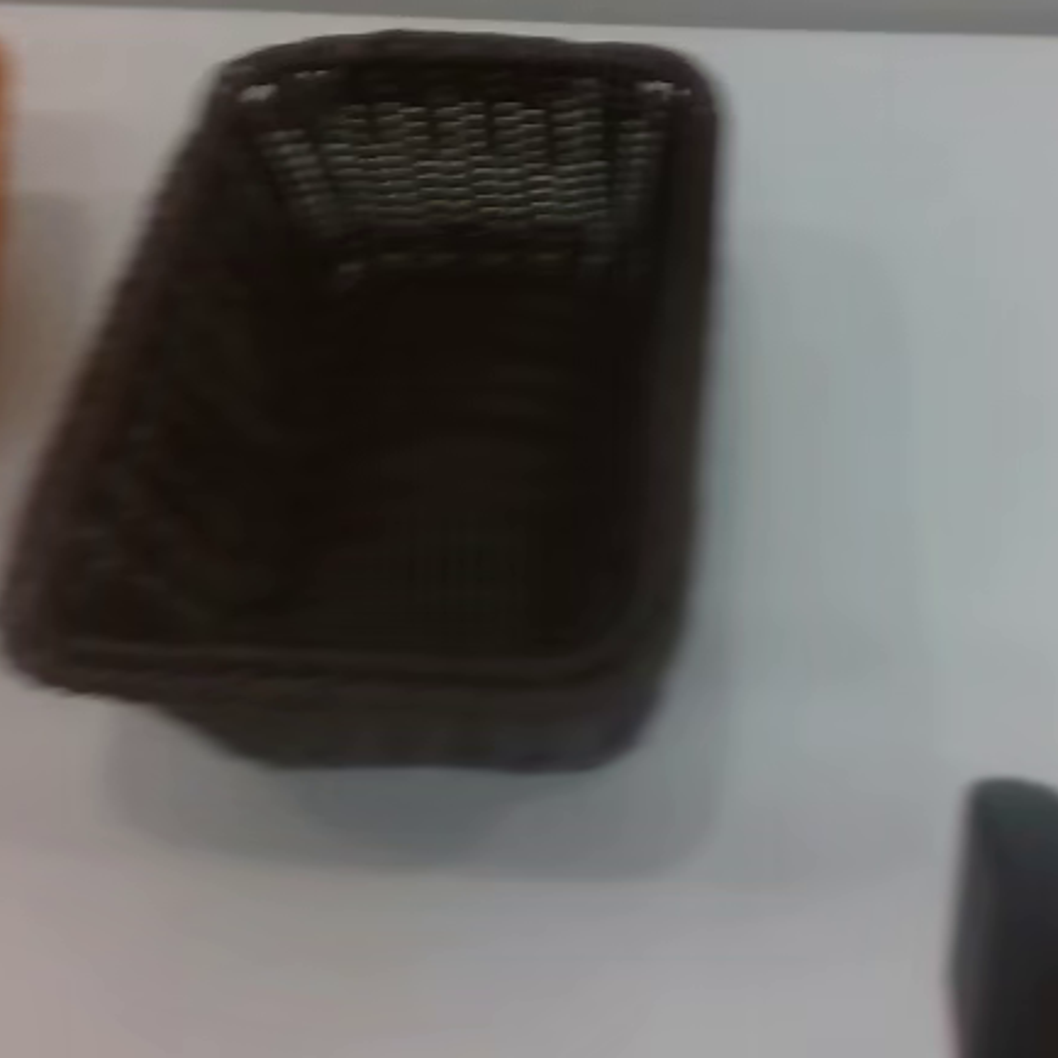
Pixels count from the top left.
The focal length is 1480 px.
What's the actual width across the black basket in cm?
19.1 cm
